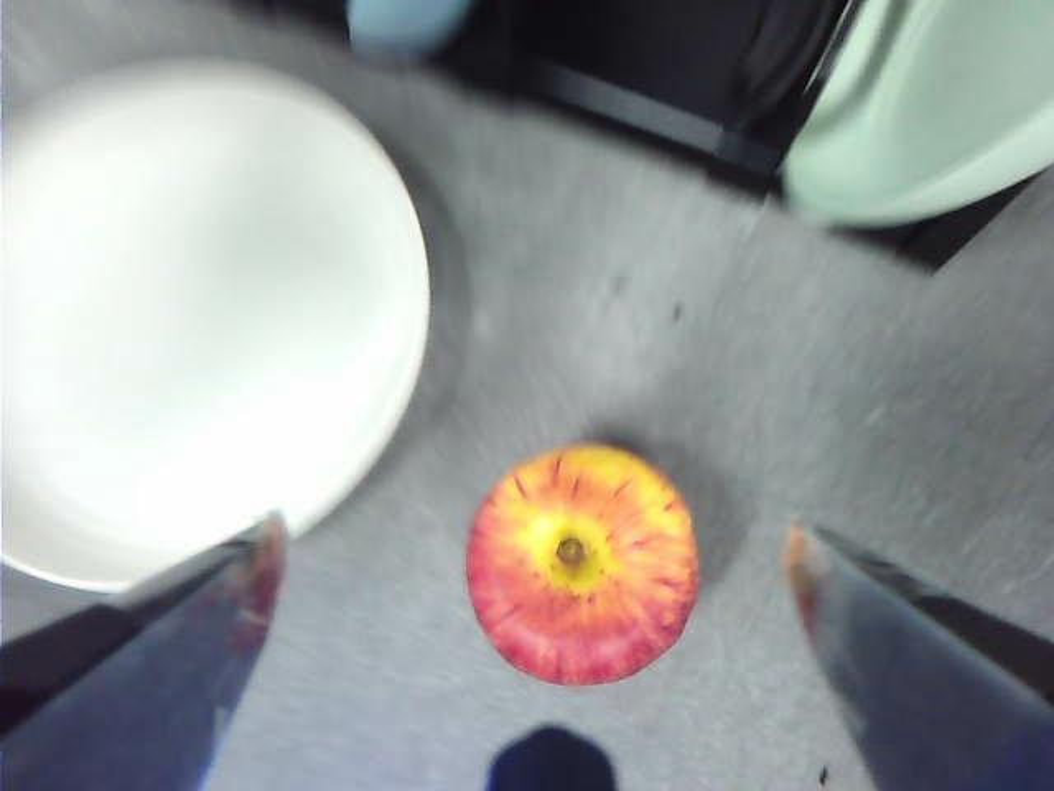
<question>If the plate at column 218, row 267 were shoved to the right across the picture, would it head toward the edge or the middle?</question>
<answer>the middle</answer>
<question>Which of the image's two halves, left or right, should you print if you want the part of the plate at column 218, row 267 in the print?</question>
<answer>left</answer>
